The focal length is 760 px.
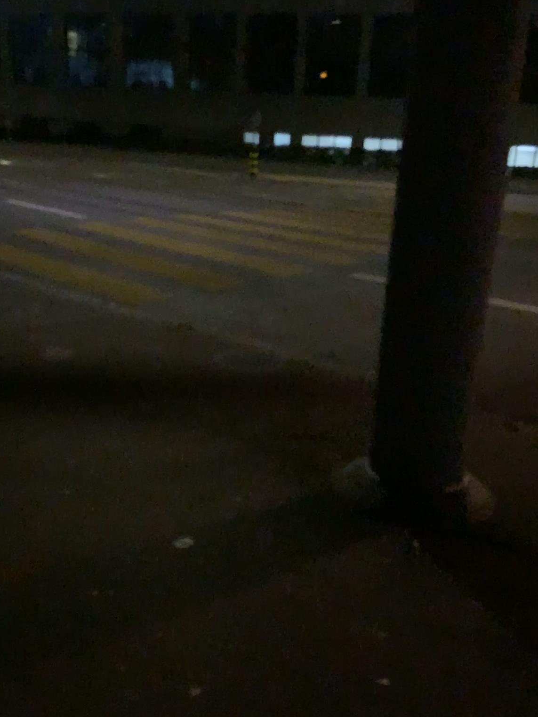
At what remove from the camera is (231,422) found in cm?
402

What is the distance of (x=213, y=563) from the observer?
2.68 metres

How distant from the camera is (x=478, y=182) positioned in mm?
2733

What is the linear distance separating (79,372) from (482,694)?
10.7 feet

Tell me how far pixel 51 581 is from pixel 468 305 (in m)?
1.79

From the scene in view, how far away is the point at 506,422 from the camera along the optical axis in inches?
172

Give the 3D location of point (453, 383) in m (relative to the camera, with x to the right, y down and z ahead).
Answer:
(0.72, 0.10, 2.99)

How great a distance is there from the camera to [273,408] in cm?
425

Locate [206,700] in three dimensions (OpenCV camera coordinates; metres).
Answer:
(-0.17, 0.91, 2.02)

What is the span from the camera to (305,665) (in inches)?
85.9

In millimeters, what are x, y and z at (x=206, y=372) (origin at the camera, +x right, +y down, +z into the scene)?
(-394, 91, 4797)

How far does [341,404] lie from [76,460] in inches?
62.7

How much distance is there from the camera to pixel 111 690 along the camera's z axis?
2039 mm

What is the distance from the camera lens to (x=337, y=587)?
2568mm

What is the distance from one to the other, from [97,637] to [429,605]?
1.06m

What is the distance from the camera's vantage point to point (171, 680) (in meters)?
2.09
